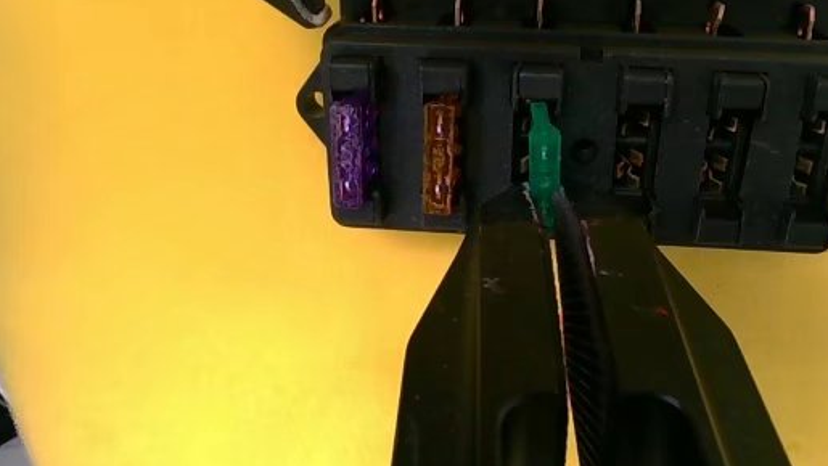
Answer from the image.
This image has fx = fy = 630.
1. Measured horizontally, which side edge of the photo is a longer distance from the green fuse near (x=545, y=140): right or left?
Left.
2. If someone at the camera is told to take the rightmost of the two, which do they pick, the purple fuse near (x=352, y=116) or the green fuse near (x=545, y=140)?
The green fuse.
